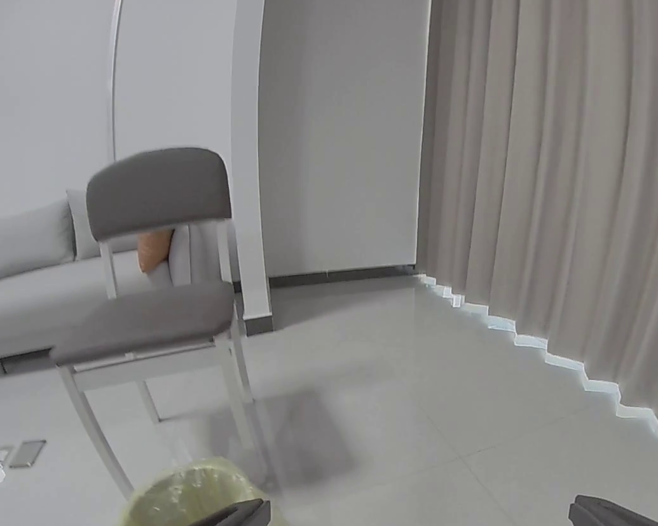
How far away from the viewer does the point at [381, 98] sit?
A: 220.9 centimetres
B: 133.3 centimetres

A

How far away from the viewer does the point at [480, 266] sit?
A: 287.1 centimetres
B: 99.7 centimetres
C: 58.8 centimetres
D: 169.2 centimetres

D

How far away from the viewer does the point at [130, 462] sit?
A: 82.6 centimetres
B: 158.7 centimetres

A

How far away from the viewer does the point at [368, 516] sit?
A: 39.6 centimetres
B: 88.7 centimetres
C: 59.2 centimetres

C

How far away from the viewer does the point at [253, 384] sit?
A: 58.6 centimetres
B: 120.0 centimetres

B

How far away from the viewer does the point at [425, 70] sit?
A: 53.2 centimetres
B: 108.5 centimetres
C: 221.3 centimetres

C

